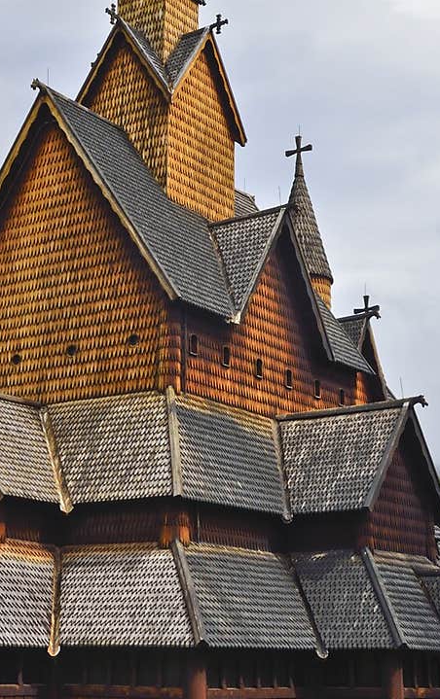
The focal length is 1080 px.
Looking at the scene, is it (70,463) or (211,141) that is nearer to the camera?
(70,463)

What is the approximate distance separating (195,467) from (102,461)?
2.42 m

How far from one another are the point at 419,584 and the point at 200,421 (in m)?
7.52

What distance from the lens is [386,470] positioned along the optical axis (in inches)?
1159

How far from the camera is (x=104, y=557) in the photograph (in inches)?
1020

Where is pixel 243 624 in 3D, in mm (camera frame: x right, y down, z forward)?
(552, 6328, 24632)

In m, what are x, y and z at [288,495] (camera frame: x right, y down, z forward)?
(1.86, 3.96, 29.33)

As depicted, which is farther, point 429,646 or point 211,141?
point 211,141

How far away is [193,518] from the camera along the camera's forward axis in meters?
26.1

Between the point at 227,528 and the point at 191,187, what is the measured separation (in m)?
11.1

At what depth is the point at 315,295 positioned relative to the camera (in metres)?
33.8

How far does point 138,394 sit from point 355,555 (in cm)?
704

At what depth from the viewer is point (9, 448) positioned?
1044 inches

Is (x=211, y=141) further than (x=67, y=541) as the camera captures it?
Yes

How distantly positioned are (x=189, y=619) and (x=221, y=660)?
1883 mm

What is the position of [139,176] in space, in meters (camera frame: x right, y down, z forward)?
(-2.30, -4.93, 31.13)

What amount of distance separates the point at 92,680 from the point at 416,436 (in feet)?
39.2

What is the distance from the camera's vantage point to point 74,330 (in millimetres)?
29323

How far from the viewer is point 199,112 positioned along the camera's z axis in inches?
1326

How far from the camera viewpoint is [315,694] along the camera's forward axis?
27.2 metres

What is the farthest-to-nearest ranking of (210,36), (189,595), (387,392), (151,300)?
(387,392) > (210,36) > (151,300) > (189,595)

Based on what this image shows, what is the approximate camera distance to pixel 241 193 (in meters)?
42.1

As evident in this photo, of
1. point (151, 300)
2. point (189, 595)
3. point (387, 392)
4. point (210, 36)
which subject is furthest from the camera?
point (387, 392)
